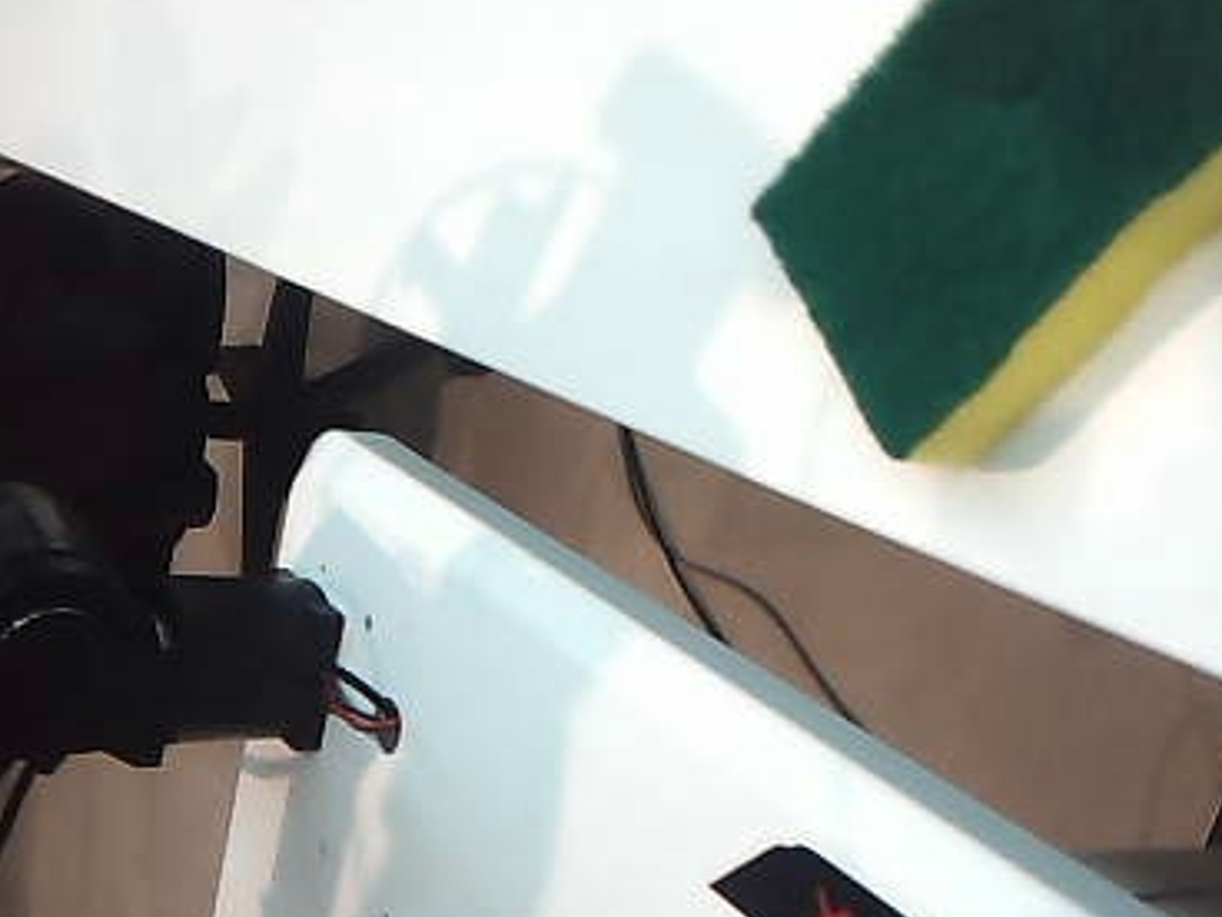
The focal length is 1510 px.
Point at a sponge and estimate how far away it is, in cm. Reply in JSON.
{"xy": [1130, 54], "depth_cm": 25.4}
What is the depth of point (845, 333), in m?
0.305
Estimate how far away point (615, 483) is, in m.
1.647
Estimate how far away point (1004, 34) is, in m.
0.275
